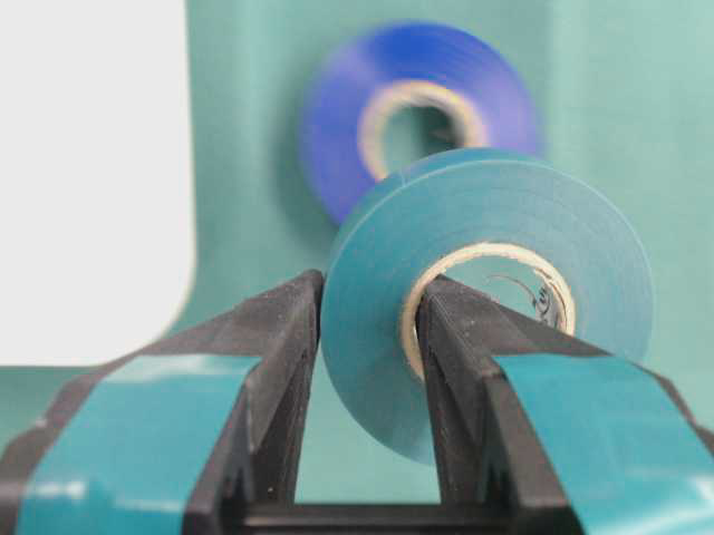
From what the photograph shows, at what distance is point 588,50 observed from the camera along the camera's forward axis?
24.4 cm

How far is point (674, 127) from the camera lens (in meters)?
0.25

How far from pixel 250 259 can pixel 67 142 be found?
0.235 feet

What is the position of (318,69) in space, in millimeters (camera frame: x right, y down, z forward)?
(-9, -65, 240)

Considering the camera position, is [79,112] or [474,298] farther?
[79,112]

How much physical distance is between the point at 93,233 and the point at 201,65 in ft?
0.22

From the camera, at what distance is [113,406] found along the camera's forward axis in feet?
0.27

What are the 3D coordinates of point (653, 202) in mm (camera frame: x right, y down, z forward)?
(107, -21, 247)

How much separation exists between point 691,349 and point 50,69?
0.24 m

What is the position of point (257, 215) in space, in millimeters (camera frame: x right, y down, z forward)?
(-30, -16, 240)

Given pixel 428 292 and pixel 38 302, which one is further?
pixel 38 302

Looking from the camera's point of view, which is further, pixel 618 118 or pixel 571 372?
pixel 618 118

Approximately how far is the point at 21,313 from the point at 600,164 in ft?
0.66

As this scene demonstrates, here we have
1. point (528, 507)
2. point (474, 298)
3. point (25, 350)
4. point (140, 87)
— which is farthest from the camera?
point (140, 87)

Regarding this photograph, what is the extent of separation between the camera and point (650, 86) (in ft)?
0.81

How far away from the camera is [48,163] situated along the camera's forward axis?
0.770ft

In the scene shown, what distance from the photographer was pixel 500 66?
22.5cm

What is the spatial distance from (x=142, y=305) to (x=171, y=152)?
44 millimetres

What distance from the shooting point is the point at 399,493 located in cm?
24.4

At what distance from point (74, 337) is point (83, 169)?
58mm

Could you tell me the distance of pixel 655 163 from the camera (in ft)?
0.81

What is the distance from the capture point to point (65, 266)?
0.772 ft

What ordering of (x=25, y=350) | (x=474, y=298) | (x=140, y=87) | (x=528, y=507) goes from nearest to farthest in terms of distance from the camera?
(x=528, y=507)
(x=474, y=298)
(x=25, y=350)
(x=140, y=87)
